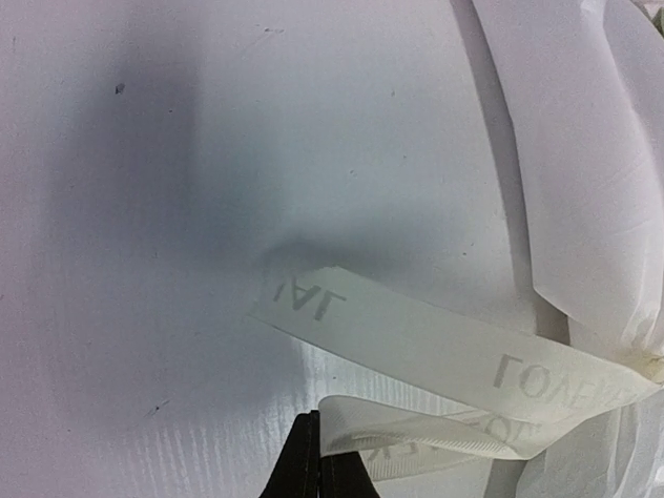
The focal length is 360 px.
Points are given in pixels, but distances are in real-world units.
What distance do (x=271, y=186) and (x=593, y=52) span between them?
0.423 feet

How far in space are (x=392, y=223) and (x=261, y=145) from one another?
58 millimetres

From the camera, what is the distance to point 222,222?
119 mm

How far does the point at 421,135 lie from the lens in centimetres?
14.3

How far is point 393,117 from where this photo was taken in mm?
139

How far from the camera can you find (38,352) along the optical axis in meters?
0.097

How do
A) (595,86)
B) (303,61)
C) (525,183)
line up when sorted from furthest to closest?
(525,183) > (303,61) > (595,86)

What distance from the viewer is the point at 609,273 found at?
10.8 cm

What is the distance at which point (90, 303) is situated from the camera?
0.344 ft

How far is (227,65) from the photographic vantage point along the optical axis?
118 mm

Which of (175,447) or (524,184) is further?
(524,184)

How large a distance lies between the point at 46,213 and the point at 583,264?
205 mm

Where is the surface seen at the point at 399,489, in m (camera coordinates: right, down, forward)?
(0.033, 0.115, 0.144)

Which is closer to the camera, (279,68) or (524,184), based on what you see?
(279,68)

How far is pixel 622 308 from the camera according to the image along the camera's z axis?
105 millimetres

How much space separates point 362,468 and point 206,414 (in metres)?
0.076

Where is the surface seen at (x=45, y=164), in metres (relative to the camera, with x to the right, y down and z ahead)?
(-0.103, -0.030, 0.098)
